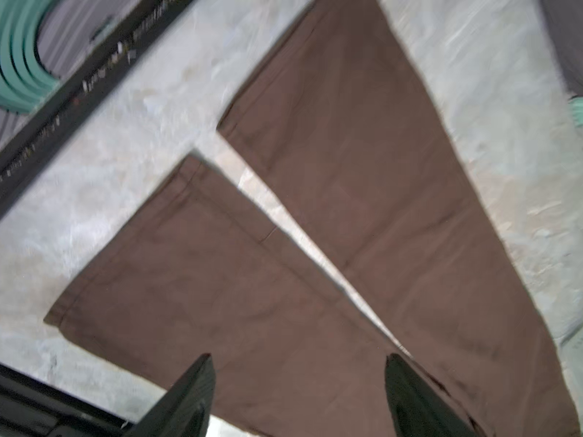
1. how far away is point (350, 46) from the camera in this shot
Approx. 269 millimeters.
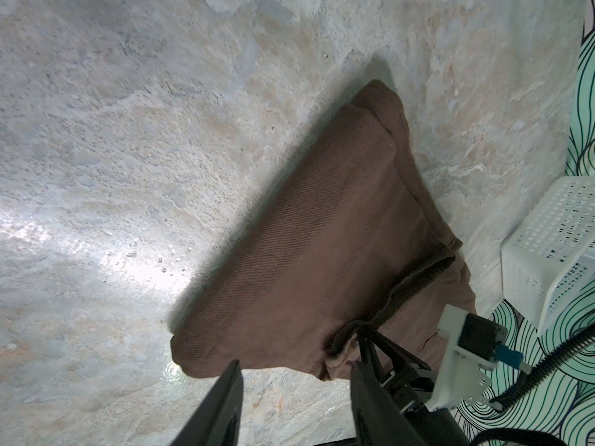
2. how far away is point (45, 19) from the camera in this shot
Approx. 107 millimeters.
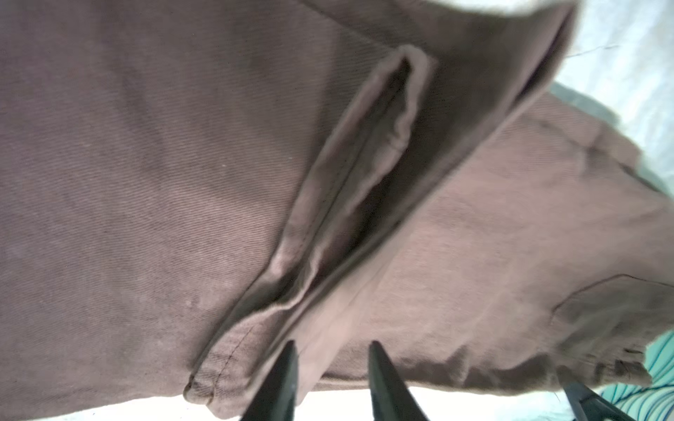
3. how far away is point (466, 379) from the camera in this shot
Approx. 248 millimeters.
